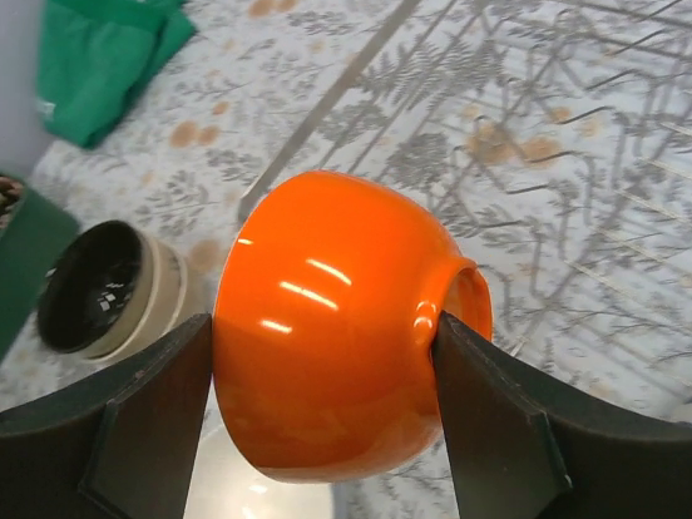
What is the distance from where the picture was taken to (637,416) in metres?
0.08

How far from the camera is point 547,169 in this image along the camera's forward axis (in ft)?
1.28

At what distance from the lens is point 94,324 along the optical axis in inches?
16.15

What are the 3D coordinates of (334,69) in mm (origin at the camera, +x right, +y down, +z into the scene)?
(-13, -204, 529)

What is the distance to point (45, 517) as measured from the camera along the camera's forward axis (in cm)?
6.0

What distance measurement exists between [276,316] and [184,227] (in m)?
0.41

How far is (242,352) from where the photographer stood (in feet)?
0.46

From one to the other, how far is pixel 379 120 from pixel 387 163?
0.172 feet

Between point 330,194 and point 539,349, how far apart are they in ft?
0.78

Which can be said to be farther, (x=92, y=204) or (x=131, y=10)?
(x=131, y=10)

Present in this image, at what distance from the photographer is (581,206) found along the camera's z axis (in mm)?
368

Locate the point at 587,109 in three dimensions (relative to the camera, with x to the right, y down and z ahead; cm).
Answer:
(19.3, -12.0, 39.9)

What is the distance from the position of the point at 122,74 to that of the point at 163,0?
0.476ft

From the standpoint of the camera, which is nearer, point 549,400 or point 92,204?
point 549,400

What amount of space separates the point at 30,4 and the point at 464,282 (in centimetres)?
77.2

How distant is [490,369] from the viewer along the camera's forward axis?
0.327 feet

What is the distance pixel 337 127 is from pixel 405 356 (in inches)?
15.22

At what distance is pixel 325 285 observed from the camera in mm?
141

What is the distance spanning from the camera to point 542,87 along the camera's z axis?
1.387ft

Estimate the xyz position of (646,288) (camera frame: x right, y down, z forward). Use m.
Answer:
(0.198, 0.019, 0.329)

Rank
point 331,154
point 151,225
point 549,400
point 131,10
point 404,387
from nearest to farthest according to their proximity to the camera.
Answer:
point 549,400
point 404,387
point 331,154
point 151,225
point 131,10

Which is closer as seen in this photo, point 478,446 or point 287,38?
point 478,446

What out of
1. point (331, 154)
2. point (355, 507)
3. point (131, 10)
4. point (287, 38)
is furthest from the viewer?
point (131, 10)
